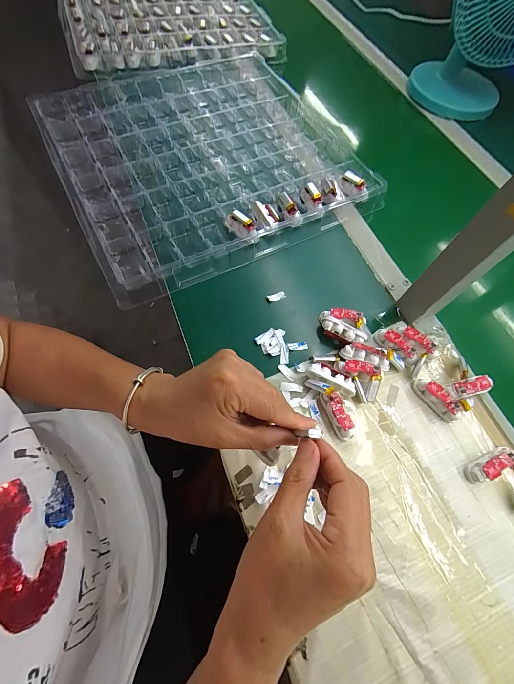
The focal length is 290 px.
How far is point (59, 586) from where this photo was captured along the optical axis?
0.221 m

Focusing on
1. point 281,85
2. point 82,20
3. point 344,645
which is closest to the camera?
point 344,645

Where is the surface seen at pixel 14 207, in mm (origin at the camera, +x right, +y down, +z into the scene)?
(-1193, -664, 1435)

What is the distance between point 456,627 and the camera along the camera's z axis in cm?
27.5

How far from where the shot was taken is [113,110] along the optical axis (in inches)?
21.71

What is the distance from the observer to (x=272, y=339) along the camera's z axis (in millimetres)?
385

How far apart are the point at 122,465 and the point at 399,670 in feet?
1.140

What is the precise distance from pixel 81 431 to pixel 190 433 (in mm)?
244

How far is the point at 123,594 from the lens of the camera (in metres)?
0.299

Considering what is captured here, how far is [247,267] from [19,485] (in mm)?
347

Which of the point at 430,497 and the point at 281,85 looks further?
the point at 281,85

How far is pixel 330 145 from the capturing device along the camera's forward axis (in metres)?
0.525

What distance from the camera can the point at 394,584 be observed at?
285 mm

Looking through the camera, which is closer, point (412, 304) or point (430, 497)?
point (430, 497)

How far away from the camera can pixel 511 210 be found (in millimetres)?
260

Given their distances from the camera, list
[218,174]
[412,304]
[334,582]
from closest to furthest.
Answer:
[334,582]
[412,304]
[218,174]

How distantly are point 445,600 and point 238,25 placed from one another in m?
1.118

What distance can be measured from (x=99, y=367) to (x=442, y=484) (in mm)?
385

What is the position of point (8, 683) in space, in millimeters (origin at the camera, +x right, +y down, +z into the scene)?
(-146, 200, 171)

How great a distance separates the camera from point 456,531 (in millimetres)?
307

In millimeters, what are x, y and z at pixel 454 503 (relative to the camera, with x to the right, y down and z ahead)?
(216, 176, 319)

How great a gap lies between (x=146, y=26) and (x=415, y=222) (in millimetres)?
851

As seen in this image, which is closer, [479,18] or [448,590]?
[448,590]
